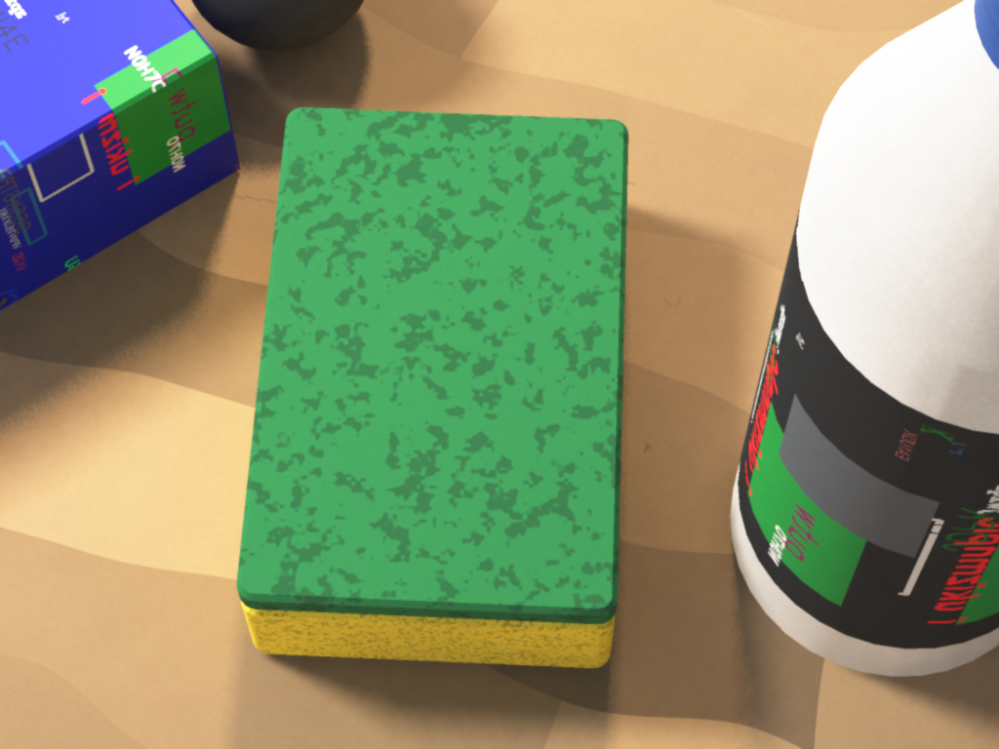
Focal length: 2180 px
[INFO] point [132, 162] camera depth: 413 mm
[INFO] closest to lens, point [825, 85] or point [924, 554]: point [924, 554]
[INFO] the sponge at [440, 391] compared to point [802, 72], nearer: the sponge at [440, 391]
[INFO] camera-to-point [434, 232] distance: 399 mm
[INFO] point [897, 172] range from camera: 282 mm
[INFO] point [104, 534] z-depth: 404 mm
